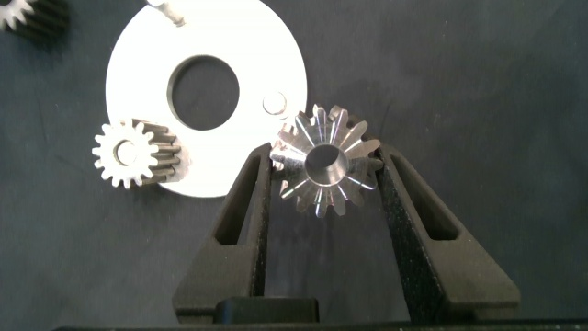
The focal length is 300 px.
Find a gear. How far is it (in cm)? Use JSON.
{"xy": [135, 152], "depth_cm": 17.5}
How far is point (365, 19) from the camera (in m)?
0.192
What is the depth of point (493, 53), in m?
0.185
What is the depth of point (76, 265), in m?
0.221
